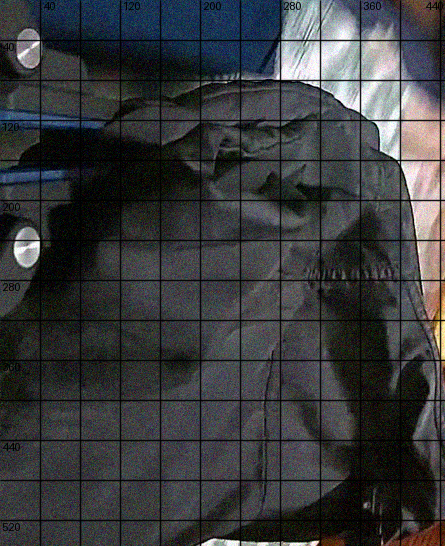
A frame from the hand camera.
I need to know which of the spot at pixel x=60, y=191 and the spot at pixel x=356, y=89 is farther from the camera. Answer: the spot at pixel x=356, y=89
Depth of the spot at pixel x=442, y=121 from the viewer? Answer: 1206 mm
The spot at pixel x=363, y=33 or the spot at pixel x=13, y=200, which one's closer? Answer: the spot at pixel x=13, y=200
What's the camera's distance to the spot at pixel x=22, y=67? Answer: 72 mm
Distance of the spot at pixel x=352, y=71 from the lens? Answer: 683 mm
